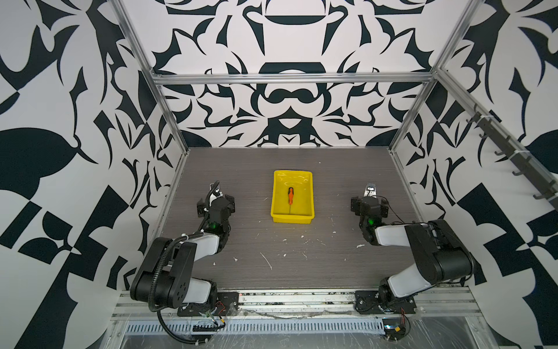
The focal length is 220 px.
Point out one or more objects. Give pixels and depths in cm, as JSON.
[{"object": "orange black screwdriver", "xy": [291, 191], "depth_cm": 102.7}, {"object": "white slotted cable duct", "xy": [147, 329], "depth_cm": 71.0}, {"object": "yellow plastic bin", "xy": [301, 210], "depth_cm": 99.0}]
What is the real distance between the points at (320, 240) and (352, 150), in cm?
58.5
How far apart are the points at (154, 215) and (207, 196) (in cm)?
52.0
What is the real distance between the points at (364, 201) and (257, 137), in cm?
69.4
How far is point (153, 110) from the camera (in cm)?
100.2
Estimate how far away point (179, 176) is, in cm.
117.5
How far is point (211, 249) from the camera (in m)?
0.635
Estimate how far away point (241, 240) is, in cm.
91.0
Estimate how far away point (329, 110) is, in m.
1.108
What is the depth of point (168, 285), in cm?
43.3
